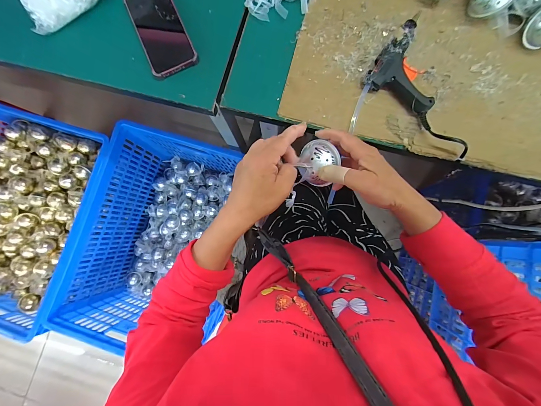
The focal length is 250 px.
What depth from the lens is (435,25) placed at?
16.27 inches

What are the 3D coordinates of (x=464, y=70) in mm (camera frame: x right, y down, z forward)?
(315, -215, 399)

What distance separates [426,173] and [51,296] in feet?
4.667

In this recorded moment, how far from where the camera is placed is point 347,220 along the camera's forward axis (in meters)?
0.594

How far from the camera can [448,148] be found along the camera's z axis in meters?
0.380

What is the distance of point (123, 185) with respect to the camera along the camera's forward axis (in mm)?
905

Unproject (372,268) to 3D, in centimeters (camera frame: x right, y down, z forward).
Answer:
(15.4, 9.8, 36.9)

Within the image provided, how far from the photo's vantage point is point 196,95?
41.6 cm

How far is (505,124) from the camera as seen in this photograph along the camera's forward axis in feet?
1.264

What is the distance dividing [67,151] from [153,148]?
28.3cm

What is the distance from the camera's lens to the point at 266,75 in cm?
41.5

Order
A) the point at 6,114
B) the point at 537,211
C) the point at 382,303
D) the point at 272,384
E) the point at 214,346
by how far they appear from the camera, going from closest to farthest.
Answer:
the point at 272,384
the point at 214,346
the point at 382,303
the point at 537,211
the point at 6,114

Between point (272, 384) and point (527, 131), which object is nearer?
point (272, 384)

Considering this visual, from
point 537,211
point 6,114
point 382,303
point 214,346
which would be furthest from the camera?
point 6,114

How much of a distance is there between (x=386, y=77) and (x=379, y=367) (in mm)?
382

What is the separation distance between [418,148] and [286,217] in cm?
28.3

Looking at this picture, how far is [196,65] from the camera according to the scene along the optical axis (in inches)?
16.51

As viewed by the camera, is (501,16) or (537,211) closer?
(501,16)

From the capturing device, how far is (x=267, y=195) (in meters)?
0.274

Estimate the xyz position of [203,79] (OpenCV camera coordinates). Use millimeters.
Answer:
(-114, -210, 417)

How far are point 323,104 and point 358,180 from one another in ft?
0.592

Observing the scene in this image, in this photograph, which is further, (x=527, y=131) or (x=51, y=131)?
(x=51, y=131)

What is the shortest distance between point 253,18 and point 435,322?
32.35 inches
